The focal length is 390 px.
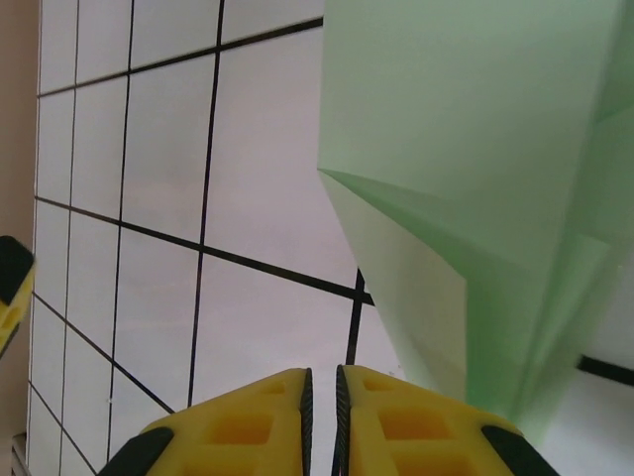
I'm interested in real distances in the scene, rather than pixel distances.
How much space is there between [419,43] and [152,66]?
180 millimetres

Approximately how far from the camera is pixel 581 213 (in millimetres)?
96

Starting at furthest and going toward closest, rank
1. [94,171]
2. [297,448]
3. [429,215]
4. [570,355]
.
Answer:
1. [94,171]
2. [429,215]
3. [570,355]
4. [297,448]

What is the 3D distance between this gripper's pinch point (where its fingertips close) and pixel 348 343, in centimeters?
5.2

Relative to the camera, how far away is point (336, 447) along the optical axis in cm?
14.6

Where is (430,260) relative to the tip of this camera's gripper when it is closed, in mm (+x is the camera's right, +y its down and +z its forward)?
(34, -29, 30)

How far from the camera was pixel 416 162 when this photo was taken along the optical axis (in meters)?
0.12

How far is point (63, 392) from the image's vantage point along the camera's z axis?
1.160ft

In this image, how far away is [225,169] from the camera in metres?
0.19

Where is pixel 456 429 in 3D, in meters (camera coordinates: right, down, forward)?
(0.022, 0.030, 0.062)

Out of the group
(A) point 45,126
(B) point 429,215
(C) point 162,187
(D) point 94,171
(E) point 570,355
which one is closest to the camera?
(E) point 570,355

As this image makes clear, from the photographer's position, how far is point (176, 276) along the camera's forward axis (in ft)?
0.73

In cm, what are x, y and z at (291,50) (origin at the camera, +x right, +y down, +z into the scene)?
(-1.0, -7.9, 16.0)

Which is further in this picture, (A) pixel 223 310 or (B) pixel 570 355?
(A) pixel 223 310

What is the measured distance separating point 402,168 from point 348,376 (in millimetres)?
73

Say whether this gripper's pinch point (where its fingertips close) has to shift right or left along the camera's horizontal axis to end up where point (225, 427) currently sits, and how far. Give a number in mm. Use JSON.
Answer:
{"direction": "left", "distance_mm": 19}

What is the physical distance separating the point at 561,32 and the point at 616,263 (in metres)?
0.06

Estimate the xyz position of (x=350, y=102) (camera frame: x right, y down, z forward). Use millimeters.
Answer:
(12, -51, 142)

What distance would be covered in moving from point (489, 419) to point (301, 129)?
4.89 inches

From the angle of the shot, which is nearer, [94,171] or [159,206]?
[159,206]

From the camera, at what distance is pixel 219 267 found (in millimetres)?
195

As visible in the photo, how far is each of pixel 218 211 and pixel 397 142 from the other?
0.332 feet

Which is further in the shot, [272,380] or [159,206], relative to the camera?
[159,206]

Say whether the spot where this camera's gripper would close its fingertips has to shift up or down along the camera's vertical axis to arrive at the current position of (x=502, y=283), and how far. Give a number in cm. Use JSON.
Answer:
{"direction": "up", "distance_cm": 2.3}

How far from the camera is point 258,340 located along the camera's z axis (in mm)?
177

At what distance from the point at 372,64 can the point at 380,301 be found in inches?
3.23

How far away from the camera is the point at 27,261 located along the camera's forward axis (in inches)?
6.28
